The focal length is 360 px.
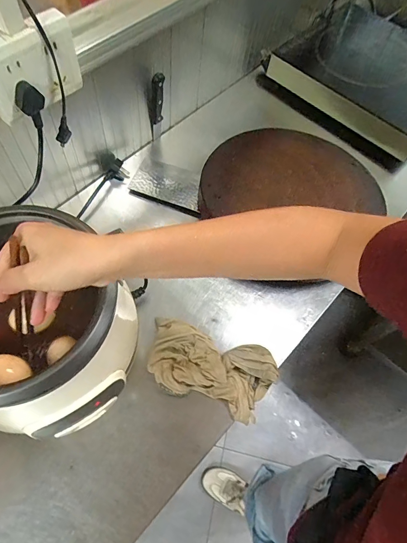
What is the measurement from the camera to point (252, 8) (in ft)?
2.664

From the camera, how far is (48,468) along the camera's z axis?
492 millimetres

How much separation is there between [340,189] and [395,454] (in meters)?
1.021

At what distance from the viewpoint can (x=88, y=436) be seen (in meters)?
0.515

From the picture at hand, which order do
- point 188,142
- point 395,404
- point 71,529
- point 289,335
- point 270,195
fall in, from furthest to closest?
point 395,404, point 188,142, point 270,195, point 289,335, point 71,529

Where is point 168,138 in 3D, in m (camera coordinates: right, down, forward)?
(-0.080, -0.298, 0.807)

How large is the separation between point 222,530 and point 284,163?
1.112 metres

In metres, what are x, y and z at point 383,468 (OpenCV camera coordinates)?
(0.209, 0.230, 0.425)

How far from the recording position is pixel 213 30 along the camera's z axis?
83.2 centimetres

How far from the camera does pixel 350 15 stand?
846 millimetres

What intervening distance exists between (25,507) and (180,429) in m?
0.231

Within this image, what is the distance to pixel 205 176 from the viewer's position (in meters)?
0.680

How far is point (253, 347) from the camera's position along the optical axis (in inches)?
22.86

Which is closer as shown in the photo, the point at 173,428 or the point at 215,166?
the point at 173,428

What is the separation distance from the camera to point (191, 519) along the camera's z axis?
3.669 feet

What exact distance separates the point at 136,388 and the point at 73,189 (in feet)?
1.310

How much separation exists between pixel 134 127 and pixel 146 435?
573 millimetres

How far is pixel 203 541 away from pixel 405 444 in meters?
0.754

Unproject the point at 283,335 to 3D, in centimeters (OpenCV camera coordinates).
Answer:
(14.3, 11.5, 64.7)

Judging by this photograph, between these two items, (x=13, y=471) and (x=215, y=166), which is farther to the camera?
(x=215, y=166)

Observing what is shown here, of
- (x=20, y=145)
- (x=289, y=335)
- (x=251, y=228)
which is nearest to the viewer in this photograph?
(x=251, y=228)

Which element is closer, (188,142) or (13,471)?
(13,471)

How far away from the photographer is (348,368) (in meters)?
1.344
